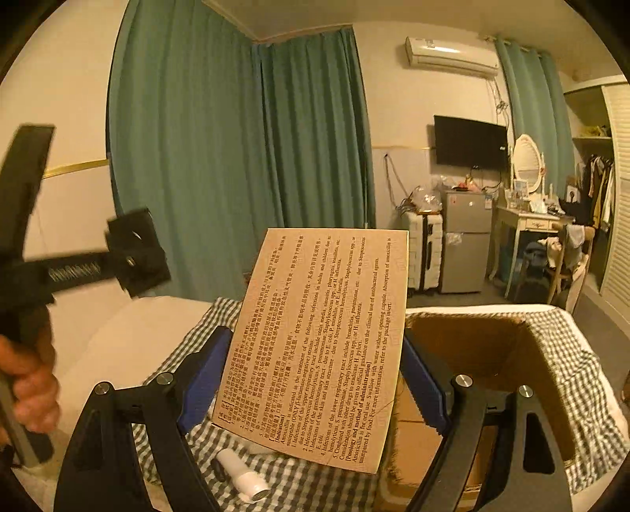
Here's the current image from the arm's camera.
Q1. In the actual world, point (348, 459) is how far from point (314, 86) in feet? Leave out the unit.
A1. 7.9

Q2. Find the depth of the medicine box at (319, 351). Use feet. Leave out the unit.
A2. 0.3

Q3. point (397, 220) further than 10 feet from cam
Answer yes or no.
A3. No.

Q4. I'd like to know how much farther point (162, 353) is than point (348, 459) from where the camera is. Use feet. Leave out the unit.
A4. 1.5

